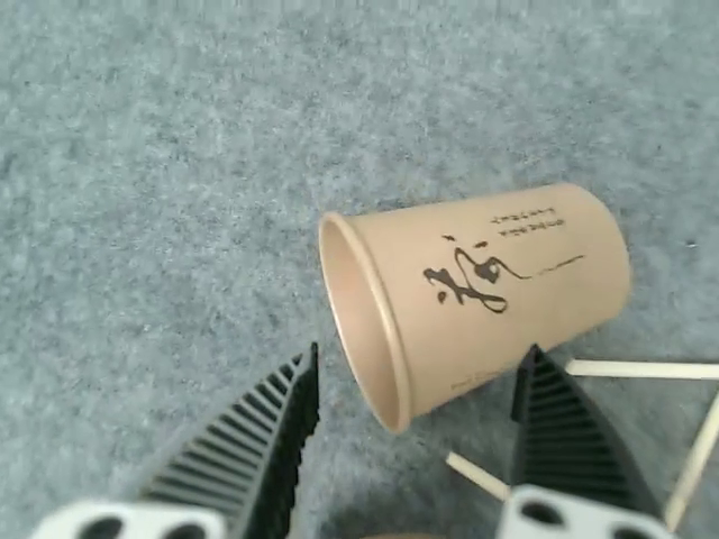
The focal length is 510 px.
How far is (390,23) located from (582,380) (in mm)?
183

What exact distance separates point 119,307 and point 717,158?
0.267 meters

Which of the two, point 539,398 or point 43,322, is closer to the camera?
point 539,398

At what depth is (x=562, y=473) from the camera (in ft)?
0.275

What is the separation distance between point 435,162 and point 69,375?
6.96 inches

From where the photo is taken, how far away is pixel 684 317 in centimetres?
20.9

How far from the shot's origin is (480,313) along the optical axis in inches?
5.73

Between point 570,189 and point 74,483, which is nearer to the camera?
point 570,189

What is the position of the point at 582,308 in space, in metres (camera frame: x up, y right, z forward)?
(-0.012, 0.071, 0.161)

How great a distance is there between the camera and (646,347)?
0.677 ft

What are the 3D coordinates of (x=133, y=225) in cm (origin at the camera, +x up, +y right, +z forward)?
(2.0, -9.7, 21.9)

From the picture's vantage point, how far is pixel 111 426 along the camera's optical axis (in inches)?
7.88

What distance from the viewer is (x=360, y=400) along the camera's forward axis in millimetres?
202

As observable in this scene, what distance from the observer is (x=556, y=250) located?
153mm

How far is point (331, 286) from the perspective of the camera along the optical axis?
0.197 meters

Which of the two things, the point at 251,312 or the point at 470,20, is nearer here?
the point at 251,312

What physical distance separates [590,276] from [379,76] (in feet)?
0.448

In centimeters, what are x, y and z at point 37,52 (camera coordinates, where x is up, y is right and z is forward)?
(10.3, -15.2, 24.0)

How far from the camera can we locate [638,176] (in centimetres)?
22.4

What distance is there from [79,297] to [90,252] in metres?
0.020

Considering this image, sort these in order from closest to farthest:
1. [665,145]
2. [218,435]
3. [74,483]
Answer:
1. [218,435]
2. [74,483]
3. [665,145]

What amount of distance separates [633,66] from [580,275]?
0.458 feet

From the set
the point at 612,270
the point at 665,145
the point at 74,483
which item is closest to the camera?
the point at 612,270
